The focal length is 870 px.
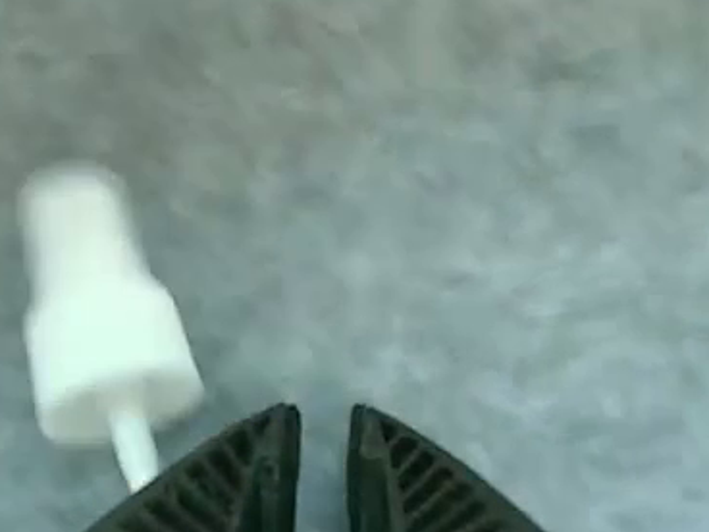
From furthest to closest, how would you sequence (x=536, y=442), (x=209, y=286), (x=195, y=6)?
(x=195, y=6), (x=209, y=286), (x=536, y=442)

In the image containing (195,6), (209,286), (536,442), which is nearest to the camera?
(536,442)

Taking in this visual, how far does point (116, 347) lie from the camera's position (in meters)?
0.12

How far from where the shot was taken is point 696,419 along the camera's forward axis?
118mm

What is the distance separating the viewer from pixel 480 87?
5.63 inches

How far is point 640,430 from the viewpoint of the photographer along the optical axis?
11.9 centimetres

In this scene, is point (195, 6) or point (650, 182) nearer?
point (650, 182)

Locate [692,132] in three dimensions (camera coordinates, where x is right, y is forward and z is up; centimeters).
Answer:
(5.1, 13.1, 2.0)

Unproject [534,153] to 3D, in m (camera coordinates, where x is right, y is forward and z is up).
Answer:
(0.028, 0.137, 0.018)

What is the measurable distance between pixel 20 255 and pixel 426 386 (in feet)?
0.25

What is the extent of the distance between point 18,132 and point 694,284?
0.400 feet

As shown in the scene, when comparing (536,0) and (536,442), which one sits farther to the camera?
(536,0)

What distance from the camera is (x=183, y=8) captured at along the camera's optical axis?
0.538 ft

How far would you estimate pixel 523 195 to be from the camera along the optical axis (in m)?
0.14

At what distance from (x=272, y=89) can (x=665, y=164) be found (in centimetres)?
6.7

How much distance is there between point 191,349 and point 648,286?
71mm

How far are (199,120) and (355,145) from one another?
0.03 meters

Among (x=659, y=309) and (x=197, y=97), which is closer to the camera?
(x=659, y=309)

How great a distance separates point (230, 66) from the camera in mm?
157

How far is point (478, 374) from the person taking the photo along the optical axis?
127mm

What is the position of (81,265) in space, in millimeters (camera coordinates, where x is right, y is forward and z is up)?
(-45, 143, 0)

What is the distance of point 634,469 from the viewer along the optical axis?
0.386 feet
